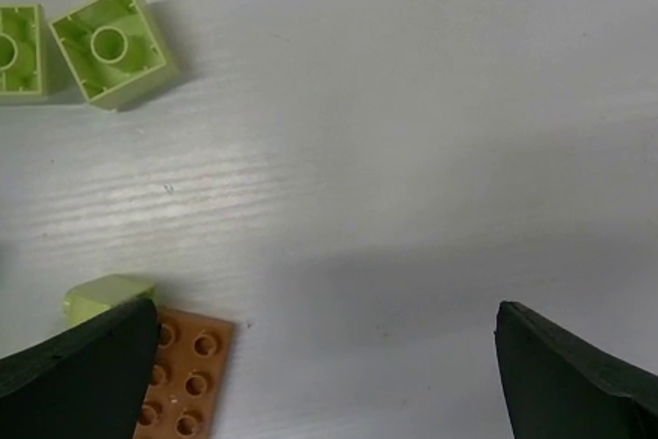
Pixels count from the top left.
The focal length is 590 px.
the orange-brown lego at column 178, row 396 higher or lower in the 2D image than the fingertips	lower
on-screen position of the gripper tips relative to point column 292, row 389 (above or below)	above
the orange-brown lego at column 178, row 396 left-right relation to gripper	left
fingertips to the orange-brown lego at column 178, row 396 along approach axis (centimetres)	1.9
